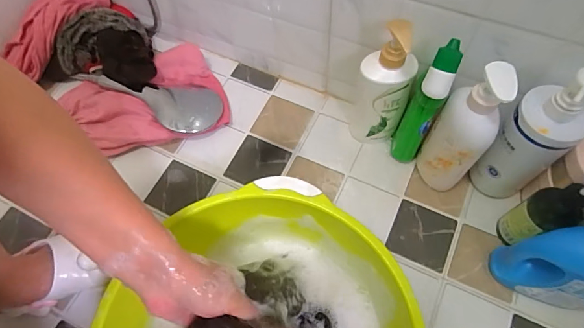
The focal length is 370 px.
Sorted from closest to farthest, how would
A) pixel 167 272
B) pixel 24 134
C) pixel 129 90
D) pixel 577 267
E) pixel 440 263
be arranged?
pixel 24 134 < pixel 167 272 < pixel 577 267 < pixel 440 263 < pixel 129 90

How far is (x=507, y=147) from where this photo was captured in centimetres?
50.9

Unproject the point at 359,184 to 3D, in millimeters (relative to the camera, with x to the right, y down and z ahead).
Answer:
(117, 36, 643)

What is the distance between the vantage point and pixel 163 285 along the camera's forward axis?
32.3cm

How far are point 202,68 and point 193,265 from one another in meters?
0.49

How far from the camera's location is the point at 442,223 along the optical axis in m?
0.61

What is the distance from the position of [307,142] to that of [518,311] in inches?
16.63

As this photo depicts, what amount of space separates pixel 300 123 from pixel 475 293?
40.4 cm

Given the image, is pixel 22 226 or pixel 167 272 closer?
pixel 167 272

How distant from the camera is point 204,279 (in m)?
0.33

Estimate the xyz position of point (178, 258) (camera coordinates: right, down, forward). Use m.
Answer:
(-0.101, 0.084, 0.328)

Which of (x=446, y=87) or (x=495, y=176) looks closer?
(x=446, y=87)

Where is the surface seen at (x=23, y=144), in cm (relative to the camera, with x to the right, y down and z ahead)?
(-19.6, -1.4, 26.9)

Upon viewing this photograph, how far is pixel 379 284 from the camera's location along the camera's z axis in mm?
485

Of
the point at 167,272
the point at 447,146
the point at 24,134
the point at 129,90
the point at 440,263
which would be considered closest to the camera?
the point at 24,134

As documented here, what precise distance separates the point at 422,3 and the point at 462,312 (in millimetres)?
440

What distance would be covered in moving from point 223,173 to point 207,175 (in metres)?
0.03

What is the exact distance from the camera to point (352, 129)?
27.18 inches

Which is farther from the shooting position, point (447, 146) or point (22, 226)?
point (22, 226)

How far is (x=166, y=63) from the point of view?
2.381 feet

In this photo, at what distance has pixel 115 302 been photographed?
0.44 meters

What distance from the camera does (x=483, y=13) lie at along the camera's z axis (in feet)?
1.49

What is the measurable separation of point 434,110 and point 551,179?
20.4cm
